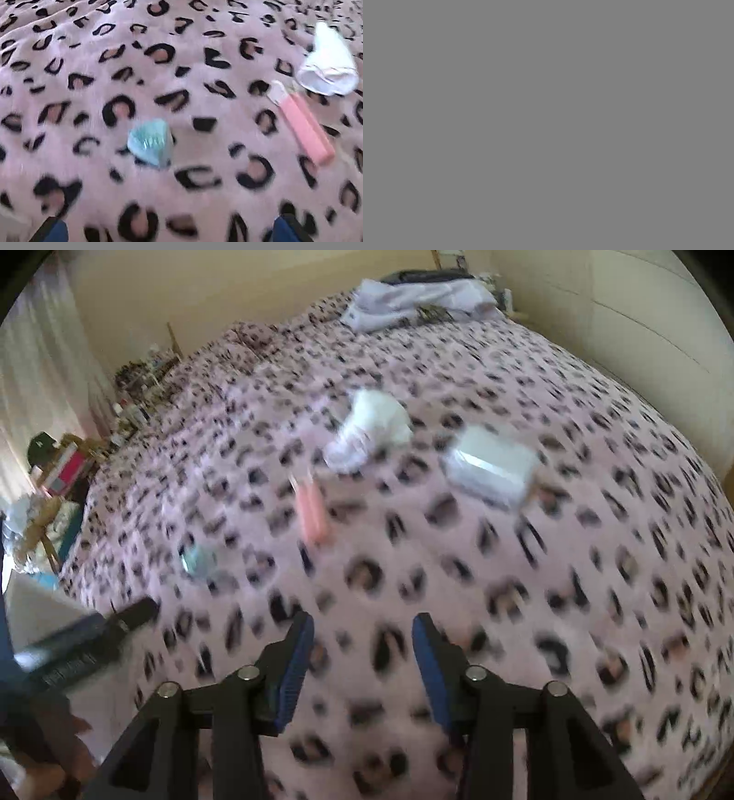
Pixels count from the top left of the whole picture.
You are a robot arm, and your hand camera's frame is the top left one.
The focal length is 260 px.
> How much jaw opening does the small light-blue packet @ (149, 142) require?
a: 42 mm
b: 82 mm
a: 42 mm
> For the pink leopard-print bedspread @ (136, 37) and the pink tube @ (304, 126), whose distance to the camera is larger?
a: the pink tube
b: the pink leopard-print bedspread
b: the pink leopard-print bedspread
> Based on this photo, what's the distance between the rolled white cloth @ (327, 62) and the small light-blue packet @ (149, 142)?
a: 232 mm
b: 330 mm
a: 232 mm
